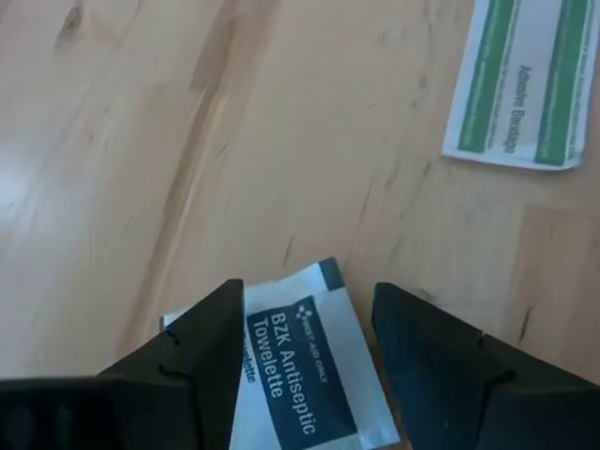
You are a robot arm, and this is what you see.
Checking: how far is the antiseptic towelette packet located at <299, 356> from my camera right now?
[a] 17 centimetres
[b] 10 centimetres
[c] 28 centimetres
b
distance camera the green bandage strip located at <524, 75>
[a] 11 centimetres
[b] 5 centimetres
a
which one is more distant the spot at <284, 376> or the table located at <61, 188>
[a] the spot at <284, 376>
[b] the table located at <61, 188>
b
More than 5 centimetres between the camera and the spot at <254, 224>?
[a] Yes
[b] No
a
